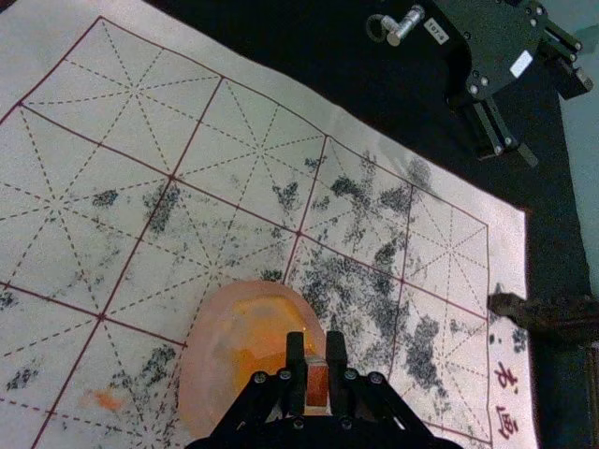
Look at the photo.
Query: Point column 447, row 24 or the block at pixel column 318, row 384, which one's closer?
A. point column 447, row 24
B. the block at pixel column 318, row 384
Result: B. the block at pixel column 318, row 384
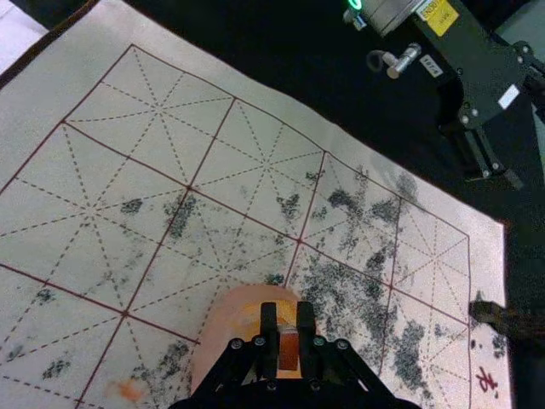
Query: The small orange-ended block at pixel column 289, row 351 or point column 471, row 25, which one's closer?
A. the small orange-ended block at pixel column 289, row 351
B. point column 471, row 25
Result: A. the small orange-ended block at pixel column 289, row 351
